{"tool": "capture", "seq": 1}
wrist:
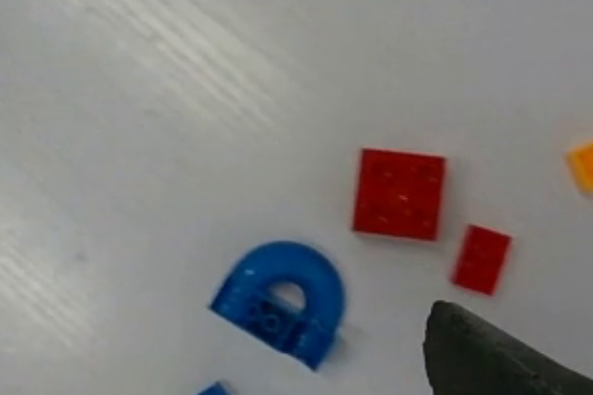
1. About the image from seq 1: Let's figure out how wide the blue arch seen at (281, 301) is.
Just about 47 mm.
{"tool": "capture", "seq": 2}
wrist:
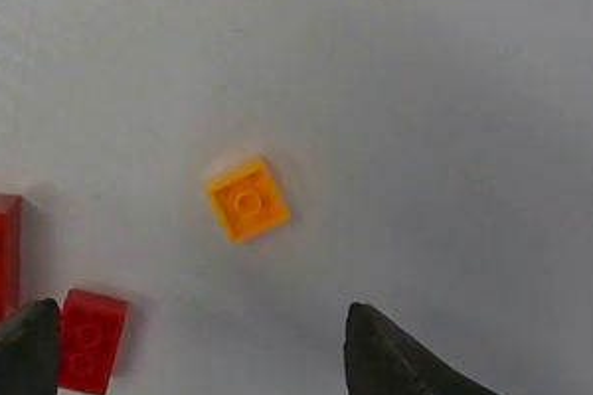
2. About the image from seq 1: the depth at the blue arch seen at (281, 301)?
Depth: 304 mm.
